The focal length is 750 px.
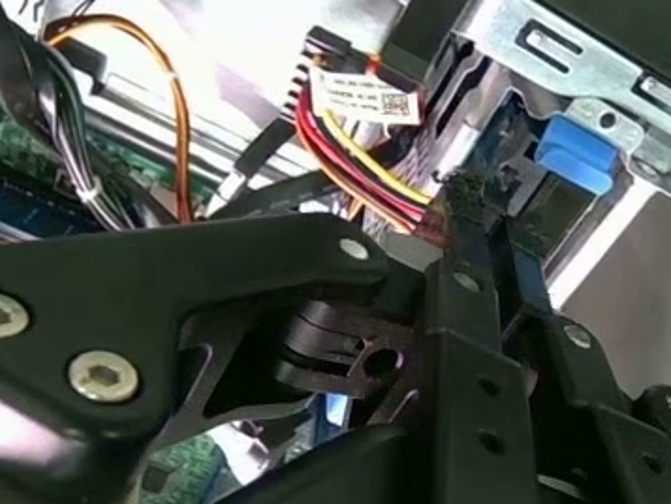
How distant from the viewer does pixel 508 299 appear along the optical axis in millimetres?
134

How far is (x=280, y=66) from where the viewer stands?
12.30 inches

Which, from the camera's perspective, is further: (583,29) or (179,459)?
(179,459)

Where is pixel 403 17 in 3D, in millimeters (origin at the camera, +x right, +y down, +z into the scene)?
(12, -41, 134)

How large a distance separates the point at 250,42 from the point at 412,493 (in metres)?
0.260

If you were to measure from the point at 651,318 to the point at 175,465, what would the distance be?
28.0cm

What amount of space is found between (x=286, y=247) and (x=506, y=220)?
0.064 meters

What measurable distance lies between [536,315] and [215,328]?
0.062 metres

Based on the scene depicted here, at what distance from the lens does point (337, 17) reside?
0.983 feet

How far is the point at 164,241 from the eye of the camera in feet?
0.312

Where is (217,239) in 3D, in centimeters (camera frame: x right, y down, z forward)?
(-1.5, -0.1, 10.0)

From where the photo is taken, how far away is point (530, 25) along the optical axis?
0.131 metres

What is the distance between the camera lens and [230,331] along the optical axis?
0.097 meters

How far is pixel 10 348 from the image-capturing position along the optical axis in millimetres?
71

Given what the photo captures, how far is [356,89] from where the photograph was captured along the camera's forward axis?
0.171 metres

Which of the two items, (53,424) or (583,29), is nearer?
(53,424)

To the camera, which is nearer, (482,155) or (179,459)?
(482,155)
